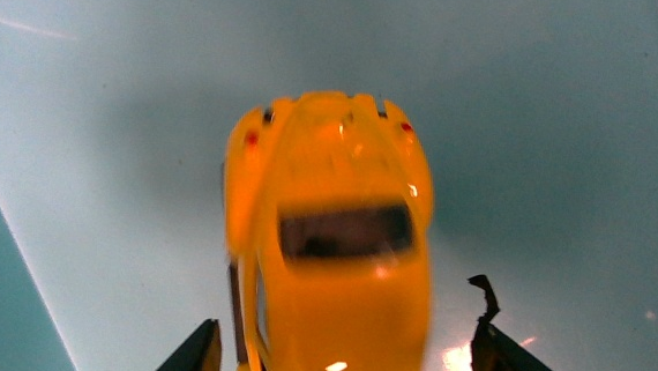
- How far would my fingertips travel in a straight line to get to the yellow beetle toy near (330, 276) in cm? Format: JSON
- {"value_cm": 2.3}
